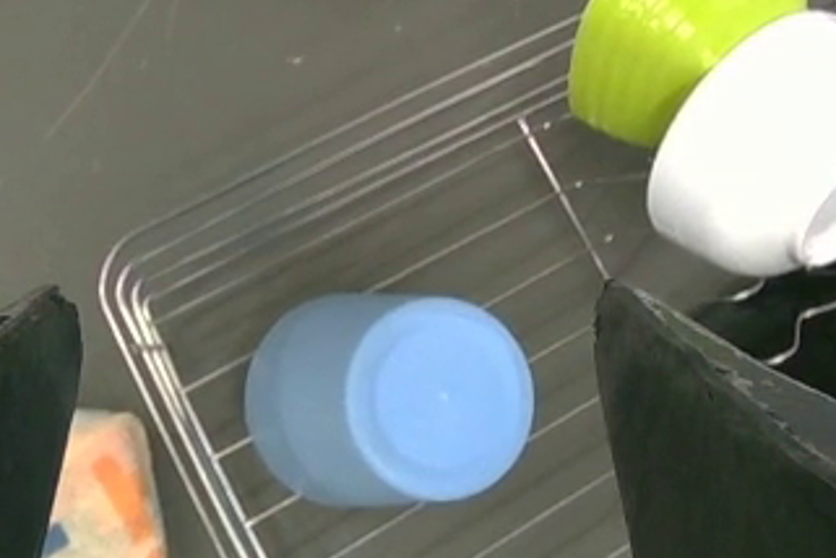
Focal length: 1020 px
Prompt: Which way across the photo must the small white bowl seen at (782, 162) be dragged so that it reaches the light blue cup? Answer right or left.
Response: Left.

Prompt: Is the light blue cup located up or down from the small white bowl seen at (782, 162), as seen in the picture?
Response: Down.

